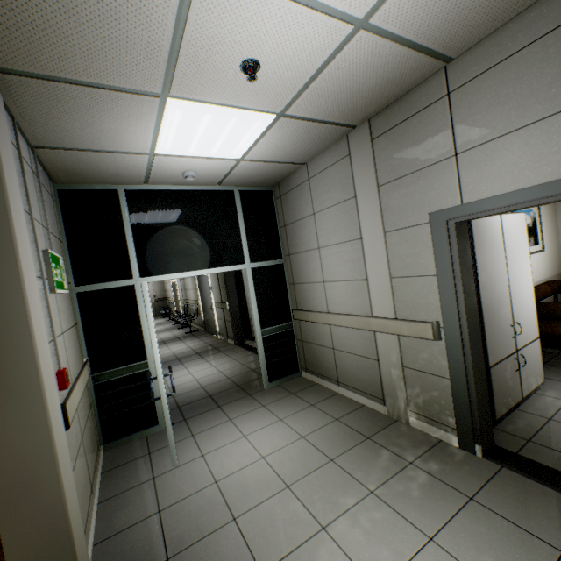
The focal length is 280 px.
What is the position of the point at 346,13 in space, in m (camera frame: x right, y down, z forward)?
(0.38, -1.55, 1.63)

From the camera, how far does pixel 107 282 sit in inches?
139

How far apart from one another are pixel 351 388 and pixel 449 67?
11.7 ft

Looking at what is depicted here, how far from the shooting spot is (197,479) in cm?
273

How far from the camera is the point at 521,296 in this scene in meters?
3.13

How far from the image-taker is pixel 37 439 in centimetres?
164

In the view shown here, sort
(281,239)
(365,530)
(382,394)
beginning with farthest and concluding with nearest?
(281,239) → (382,394) → (365,530)

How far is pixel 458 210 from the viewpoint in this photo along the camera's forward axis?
2309 mm

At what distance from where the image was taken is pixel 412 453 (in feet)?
8.63

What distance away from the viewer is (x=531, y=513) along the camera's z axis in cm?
191

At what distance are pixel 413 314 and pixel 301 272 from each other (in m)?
1.97

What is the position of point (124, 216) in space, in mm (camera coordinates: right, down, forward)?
(-2034, -826, 3646)

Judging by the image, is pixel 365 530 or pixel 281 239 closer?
pixel 365 530

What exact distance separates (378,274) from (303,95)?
189 cm

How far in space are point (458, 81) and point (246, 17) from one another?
1704mm

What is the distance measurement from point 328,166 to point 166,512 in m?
3.94

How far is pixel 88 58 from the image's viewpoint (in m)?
1.65

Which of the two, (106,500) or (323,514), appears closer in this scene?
(323,514)

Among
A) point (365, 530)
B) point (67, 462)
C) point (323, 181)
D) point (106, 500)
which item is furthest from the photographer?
point (323, 181)

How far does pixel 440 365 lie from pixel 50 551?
315 cm

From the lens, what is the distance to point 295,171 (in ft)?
13.7

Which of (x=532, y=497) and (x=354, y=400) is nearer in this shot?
(x=532, y=497)

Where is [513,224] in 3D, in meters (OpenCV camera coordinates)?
(2.57, -0.62, 3.10)
